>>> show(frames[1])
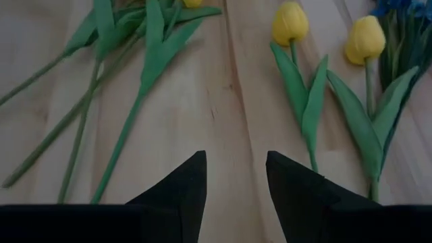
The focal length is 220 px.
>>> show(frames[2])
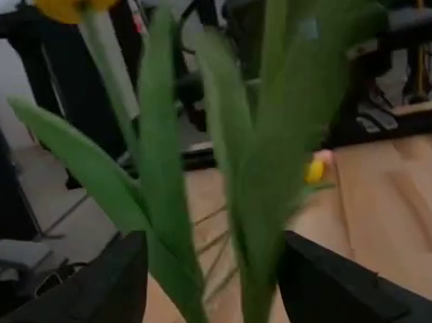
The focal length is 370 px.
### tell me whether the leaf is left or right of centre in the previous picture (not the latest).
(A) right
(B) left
A

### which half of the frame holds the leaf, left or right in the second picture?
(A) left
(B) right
A

